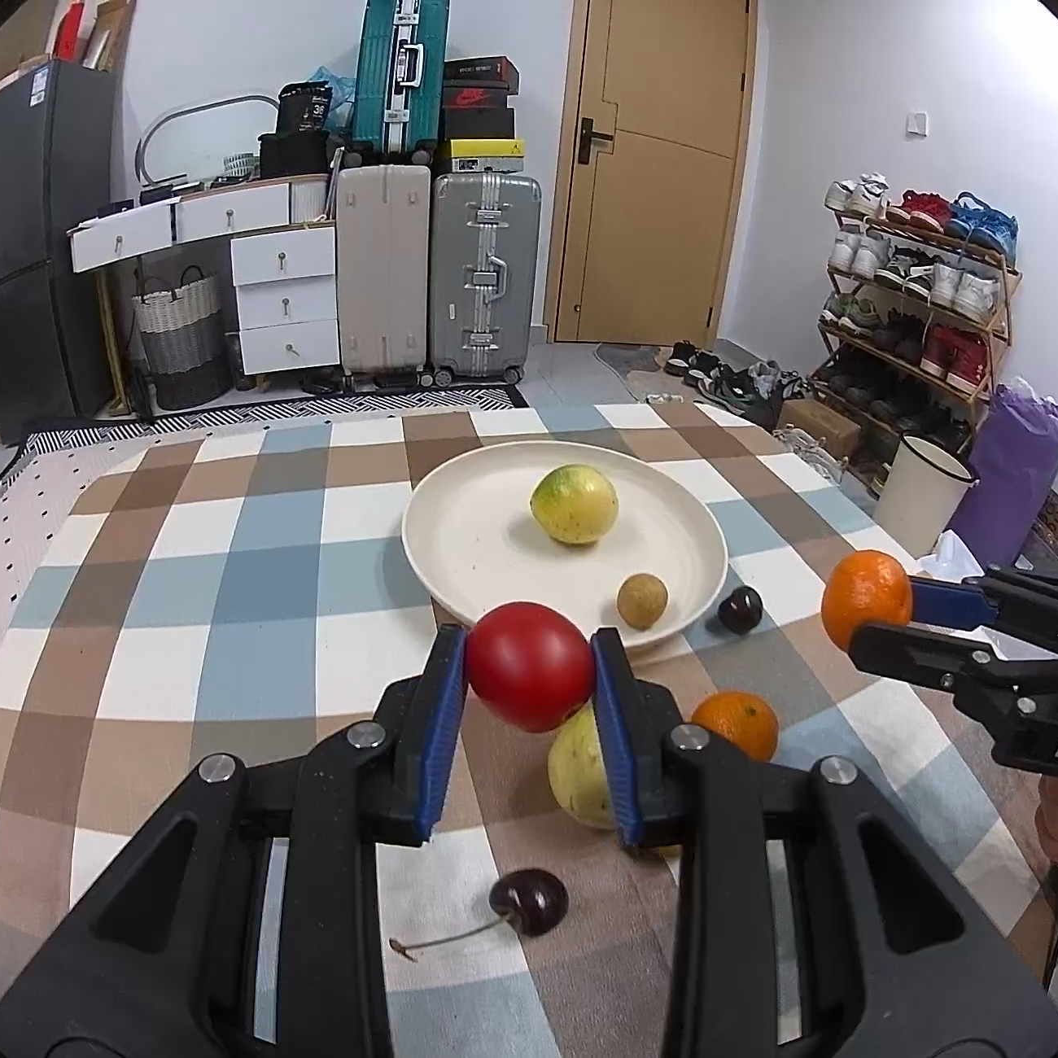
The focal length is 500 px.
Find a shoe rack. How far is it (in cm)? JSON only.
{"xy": [917, 277], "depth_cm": 104.6}
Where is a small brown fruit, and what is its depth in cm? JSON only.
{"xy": [642, 601], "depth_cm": 25.4}
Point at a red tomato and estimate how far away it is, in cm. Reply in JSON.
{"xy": [531, 676], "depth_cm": 10.6}
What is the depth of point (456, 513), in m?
0.334
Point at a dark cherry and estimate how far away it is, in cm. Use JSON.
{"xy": [528, 902], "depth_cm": 13.2}
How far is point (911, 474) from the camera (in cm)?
101.7
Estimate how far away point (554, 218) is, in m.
1.978
